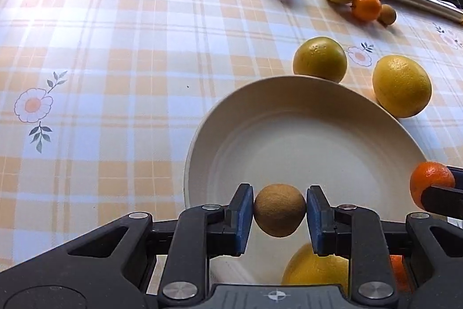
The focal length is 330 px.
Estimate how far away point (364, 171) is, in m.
0.257
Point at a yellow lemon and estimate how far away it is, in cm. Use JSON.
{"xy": [401, 83], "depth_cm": 28.8}
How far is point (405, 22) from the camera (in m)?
0.465
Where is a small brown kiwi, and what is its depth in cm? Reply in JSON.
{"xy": [280, 205], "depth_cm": 12.9}
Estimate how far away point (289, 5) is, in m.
0.378
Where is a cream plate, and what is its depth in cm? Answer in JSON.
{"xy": [300, 131], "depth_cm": 25.9}
